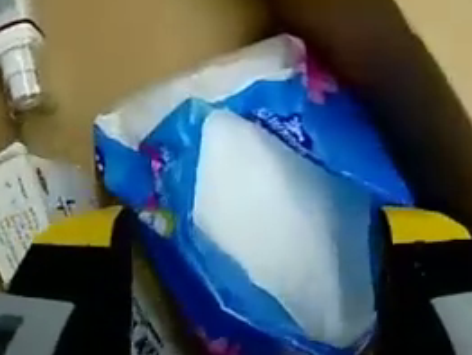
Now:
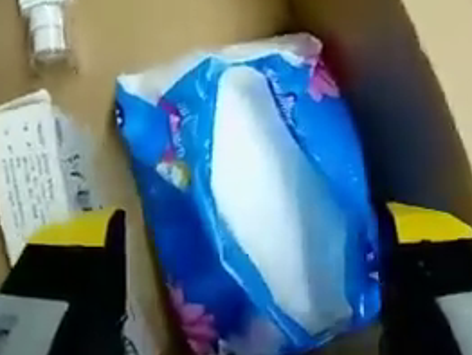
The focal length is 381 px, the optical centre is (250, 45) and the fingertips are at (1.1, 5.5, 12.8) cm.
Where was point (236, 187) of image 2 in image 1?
[235, 220]
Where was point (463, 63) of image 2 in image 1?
[462, 34]
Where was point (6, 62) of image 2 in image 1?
out of view
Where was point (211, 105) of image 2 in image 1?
[195, 145]
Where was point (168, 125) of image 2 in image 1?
[150, 170]
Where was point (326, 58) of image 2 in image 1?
[317, 53]
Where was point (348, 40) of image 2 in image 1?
[336, 29]
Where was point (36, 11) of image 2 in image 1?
[6, 58]
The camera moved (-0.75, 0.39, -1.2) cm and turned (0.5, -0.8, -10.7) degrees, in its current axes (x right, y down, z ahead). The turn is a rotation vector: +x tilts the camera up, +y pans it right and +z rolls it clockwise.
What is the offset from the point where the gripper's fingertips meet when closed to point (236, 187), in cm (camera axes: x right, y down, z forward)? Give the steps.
Same point in image 1: (235, 220)
Lens distortion: too large to triangulate
Depth ~ 12.4 cm
Right of the camera ~ -0.5 cm
Down from the camera ~ 4.9 cm
Offset = (right, down, depth) - fingertips = (-0.5, 4.9, 12.4) - (1.1, 5.5, 12.8) = (-1.6, -0.6, -0.4) cm
If I closed now, would that point be between the fingertips? yes
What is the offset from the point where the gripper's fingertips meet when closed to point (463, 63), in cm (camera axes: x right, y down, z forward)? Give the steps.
Same point in image 1: (462, 34)
Lens distortion: large, but it mostly cancels out here
Without the rotation = (462, 34) rotated by (-0.5, 0.8, 10.7) degrees = (467, 78)
Shift in y = 78 - 63 = 15 px
Pixels from centre = 78 - 45 = 33 px
Depth = (focal length * move down - pixels from centre * move ahead) / shift = (381 * 0.39 - 33 * (-1.2)) / 15 = (148.59 - (-39.6)) / 15 = 188.19 / 15 = 12.5 cm
Right of the camera ~ 7.9 cm
Down from the camera ~ 0.7 cm
Offset = (right, down, depth) - fingertips = (7.9, 0.7, 12.5) - (1.1, 5.5, 12.8) = (6.8, -4.8, -0.3) cm
If I closed now, would that point be between the fingertips? no
